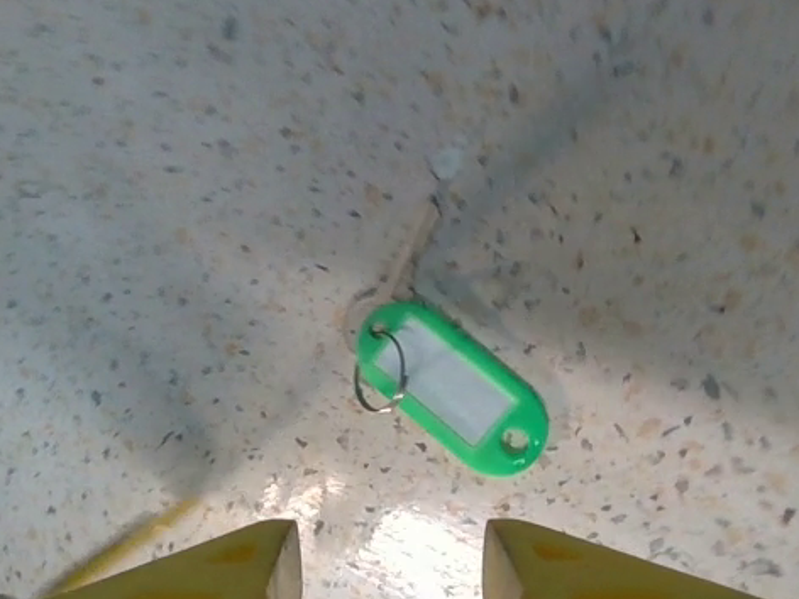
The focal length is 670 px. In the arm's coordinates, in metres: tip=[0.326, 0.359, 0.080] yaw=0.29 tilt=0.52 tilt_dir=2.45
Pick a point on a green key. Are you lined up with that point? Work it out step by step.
Green key: pixel (454, 390)
Where the gripper would land: (470, 453)
Error right in the image ≈ -0.003 m
Error up in the image ≈ 0.014 m
Image right, in the arm's axes = (cos(yaw), sin(yaw)) = (cos(0.29), sin(0.29)) = (0.958, 0.286)
Image up, in the arm's axes = (-sin(yaw), cos(yaw)) = (-0.286, 0.958)
Move = error right × image right + error up × image up = -0.003 × (0.958, 0.286) + 0.014 × (-0.286, 0.958) = (-0.007, 0.013) m
Goal = tip + move = (0.326, 0.359) + (-0.007, 0.013) = (0.319, 0.372) m
Length of the move = √((-0.007)² + 0.013²) = 0.015 m
Lined up (within 0.02 m)? 0.015 < 0.02, so yes
